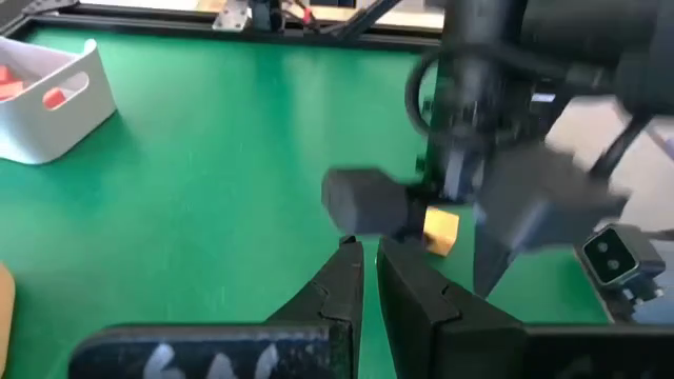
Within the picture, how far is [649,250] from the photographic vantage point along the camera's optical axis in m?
0.289

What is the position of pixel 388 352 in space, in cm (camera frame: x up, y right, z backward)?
(-12.5, 3.8, -26.6)

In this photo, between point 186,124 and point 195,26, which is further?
point 195,26

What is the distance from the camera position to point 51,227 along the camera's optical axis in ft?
1.023

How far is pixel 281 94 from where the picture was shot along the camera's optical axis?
0.479 meters

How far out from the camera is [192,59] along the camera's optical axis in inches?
20.34

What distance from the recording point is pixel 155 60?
505 millimetres

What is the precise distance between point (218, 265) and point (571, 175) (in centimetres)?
27.0

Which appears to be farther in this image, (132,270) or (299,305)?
(132,270)

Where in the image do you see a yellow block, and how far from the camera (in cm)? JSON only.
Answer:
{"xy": [440, 228], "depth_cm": 32.1}

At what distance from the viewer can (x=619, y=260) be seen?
296 mm

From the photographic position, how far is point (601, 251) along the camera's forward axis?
311 mm

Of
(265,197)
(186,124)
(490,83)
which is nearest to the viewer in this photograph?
(490,83)

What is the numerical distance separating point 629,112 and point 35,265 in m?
0.417

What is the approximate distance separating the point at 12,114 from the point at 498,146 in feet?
1.350

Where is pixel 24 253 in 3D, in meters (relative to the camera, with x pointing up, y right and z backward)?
(-0.053, -0.274, -0.294)

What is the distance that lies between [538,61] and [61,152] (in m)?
0.445

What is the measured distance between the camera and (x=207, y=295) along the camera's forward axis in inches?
11.18
